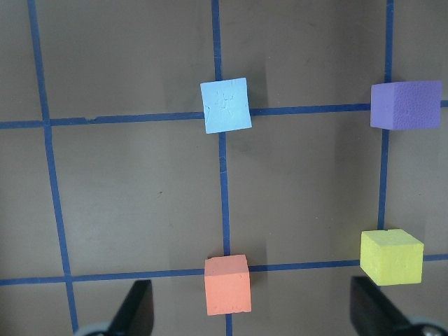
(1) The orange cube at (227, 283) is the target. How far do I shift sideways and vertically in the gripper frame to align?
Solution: left: 1.0 cm and down: 12.6 cm
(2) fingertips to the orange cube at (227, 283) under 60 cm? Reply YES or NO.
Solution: YES
